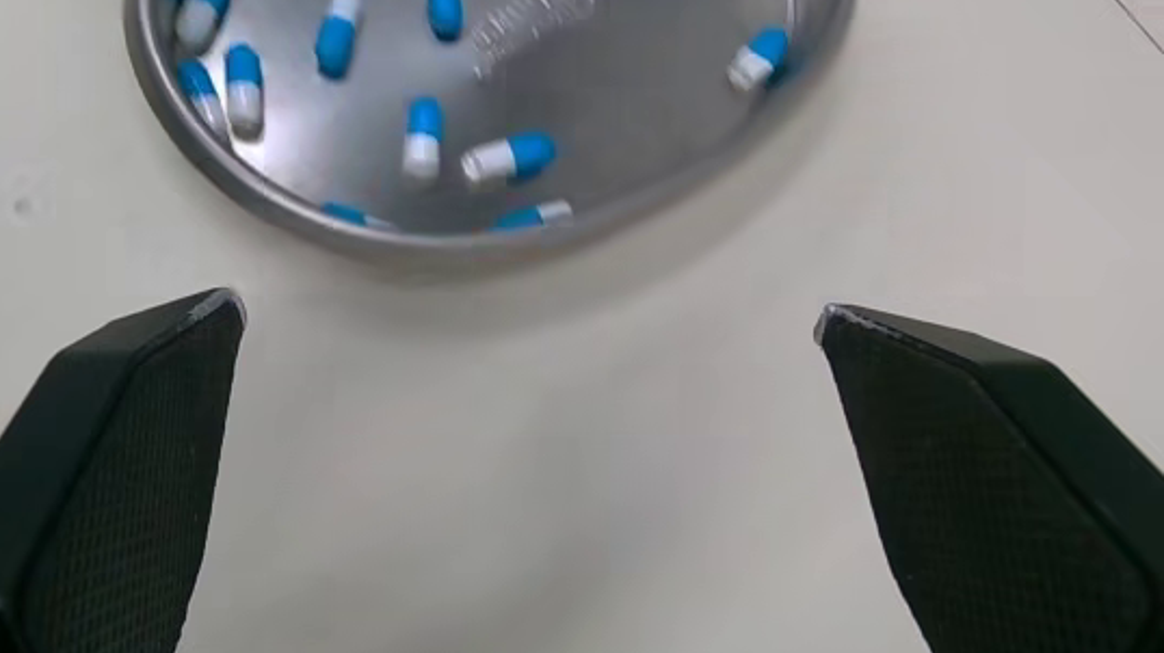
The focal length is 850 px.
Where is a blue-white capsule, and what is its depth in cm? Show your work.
Location: (758, 61)
Edge pixels: (734, 87), (786, 35)
Size in the image = √((786 − 734)² + (87 − 35)²) = 74 px
Real size ≈ 1.9 cm
Depth = focal length × real size ÷ size in the image = 850 × 1.9 ÷ 74 = 21.8 cm
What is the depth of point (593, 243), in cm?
19.3
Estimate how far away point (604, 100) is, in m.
0.208
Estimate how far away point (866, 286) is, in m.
0.201
